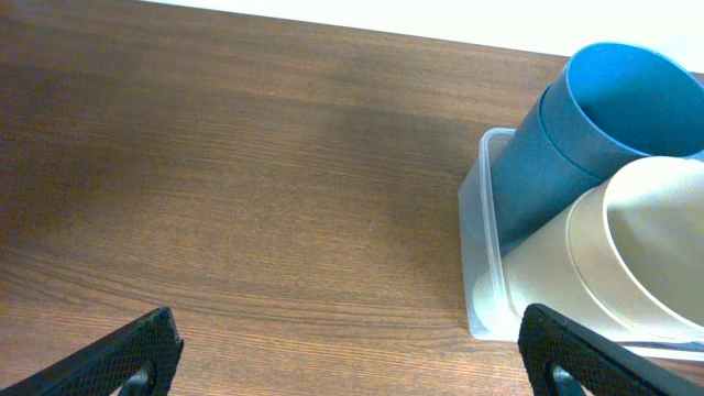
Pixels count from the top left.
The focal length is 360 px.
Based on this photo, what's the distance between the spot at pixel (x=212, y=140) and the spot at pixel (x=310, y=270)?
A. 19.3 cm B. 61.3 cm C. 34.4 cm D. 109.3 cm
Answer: A
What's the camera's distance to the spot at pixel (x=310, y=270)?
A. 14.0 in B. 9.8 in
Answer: A
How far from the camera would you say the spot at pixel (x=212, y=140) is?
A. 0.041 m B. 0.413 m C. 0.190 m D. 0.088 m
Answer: B
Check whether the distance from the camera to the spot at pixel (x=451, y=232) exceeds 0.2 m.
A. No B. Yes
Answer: B
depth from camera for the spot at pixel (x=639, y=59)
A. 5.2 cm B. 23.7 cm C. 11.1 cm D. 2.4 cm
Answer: B
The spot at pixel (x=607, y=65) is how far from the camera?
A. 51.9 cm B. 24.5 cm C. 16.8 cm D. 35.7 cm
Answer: B
